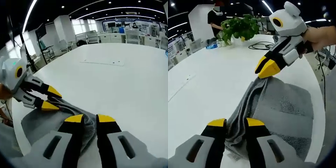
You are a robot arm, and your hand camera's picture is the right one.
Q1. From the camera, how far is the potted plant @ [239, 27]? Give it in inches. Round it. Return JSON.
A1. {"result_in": 17}

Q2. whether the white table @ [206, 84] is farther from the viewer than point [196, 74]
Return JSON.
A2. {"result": false}

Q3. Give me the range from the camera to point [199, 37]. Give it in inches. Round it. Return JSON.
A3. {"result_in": 84}

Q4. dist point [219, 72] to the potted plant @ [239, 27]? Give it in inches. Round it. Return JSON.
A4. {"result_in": 17}

